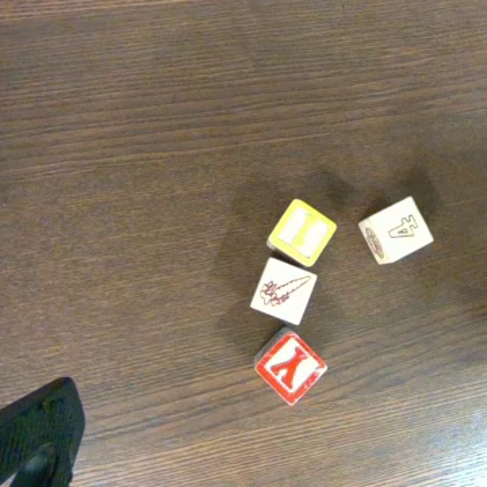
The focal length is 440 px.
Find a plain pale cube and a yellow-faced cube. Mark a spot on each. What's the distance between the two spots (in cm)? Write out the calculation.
Plain pale cube: pixel (397, 232), depth ≈ 26.0 cm
Yellow-faced cube: pixel (303, 230), depth ≈ 25.3 cm
Offset across the image ≈ 5.5 cm
Depth offset = 26.0 − 25.3 = 0.7 cm
Total distance = √(offset across the image² + depth offset²) = √(5.5² + 0.7²) = 5.5 cm
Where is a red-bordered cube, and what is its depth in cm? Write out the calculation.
Pixel: (291, 367)
Edges: (267, 343), (310, 386)
Span in the image = √((310 − 267)² + (386 − 343)²) = 61 px
True span ≈ 3.4 cm
Depth = focal length × true span ÷ span in the image = 440 × 3.4 ÷ 61 = 24.5 cm
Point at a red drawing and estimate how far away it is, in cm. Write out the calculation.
Pixel: (273, 298)
Edges: (263, 298), (308, 276)
Span in the image = √((308 − 263)² + (298 − 276)²) = 50 px
True span ≈ 2.8 cm
Depth = focal length × true span ÷ span in the image = 440 × 2.8 ÷ 50 = 24.6 cm
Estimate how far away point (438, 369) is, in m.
0.29
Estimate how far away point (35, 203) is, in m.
0.27
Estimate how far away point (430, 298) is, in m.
0.29
